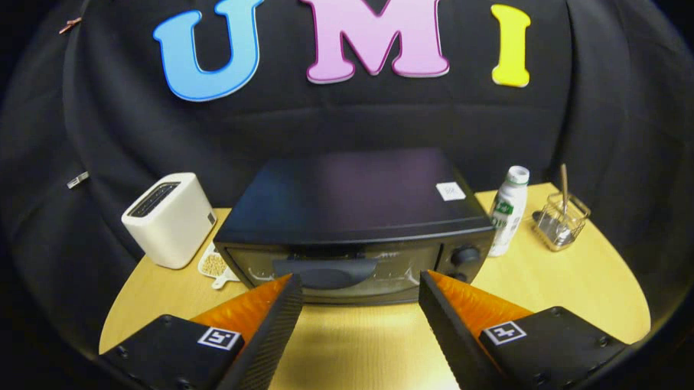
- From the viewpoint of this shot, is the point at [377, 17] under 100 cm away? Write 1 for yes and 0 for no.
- 1
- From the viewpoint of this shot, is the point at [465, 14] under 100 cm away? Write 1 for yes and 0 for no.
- 1
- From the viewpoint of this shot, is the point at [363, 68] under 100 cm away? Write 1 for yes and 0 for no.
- 1
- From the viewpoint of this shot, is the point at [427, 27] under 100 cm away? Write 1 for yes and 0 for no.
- 1
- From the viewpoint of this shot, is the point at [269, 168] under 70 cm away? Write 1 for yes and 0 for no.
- 1
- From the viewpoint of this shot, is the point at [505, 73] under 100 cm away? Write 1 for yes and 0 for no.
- 1
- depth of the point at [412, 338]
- 28.4 cm
